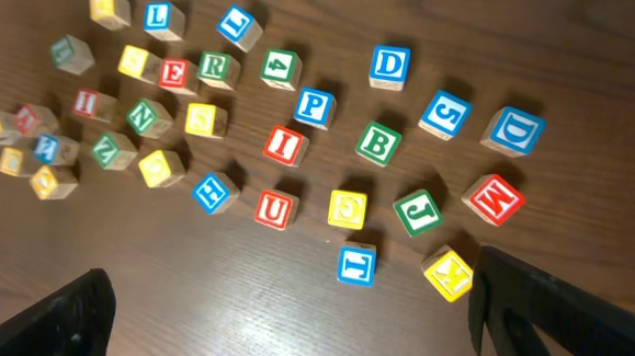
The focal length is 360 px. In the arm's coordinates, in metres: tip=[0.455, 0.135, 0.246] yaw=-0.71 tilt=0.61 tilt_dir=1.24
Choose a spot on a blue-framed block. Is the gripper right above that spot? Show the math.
Blue-framed block: pixel (355, 259)
Going straight down, the gripper lands at: (349, 229)
Gap right in the picture ≈ 0.007 m
Gap up in the picture ≈ -0.023 m
Picture right, in the arm's axes = (cos(yaw), sin(yaw)) = (cos(-0.71), sin(-0.71)) = (0.758, -0.652)
Picture up, in the arm's axes = (-sin(yaw), cos(yaw)) = (0.652, 0.758)
Move = gap right * picture right + gap up * picture up = 0.007 * (0.758, -0.652) + (-0.023) * (0.652, 0.758) = (-0.010, -0.022) m
Goal = tip + move = (0.455, 0.135) + (-0.010, -0.022) = (0.445, 0.113) m
Distance to move = sqrt((-0.010)^2 + (-0.022)^2) = 0.024 m
Lined up (within 0.02 m)? 0.024 >= 0.02, so no
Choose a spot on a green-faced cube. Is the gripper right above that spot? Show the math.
Green-faced cube: pixel (417, 209)
Going straight down, the gripper lands at: (349, 229)
Gap right in the picture ≈ 0.057 m
Gap up in the picture ≈ 0.019 m
Picture right, in the arm's axes = (cos(yaw), sin(yaw)) = (cos(-0.71), sin(-0.71)) = (0.758, -0.652)
Picture up, in the arm's axes = (-sin(yaw), cos(yaw)) = (0.652, 0.758)
Move = gap right * picture right + gap up * picture up = 0.057 * (0.758, -0.652) + 0.019 * (0.652, 0.758) = (0.056, -0.023) m
Goal = tip + move = (0.455, 0.135) + (0.056, -0.023) = (0.511, 0.112) m
Distance to move = sqrt(0.056^2 + (-0.023)^2) = 0.061 m
Lined up (within 0.02 m)? 0.061 >= 0.02, so no
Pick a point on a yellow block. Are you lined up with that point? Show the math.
Yellow block: pixel (348, 202)
Going straight down, the gripper lands at: (349, 229)
Gap right in the picture ≈ 0.001 m
Gap up in the picture ≈ 0.025 m
Picture right, in the arm's axes = (cos(yaw), sin(yaw)) = (cos(-0.71), sin(-0.71)) = (0.758, -0.652)
Picture up, in the arm's axes = (-sin(yaw), cos(yaw)) = (0.652, 0.758)
Move = gap right * picture right + gap up * picture up = 0.001 * (0.758, -0.652) + 0.025 * (0.652, 0.758) = (0.017, 0.018) m
Goal = tip + move = (0.455, 0.135) + (0.017, 0.018) = (0.472, 0.153) m
Distance to move = sqrt(0.017^2 + 0.018^2) = 0.025 m
Lined up (within 0.02 m)? 0.025 >= 0.02, so no
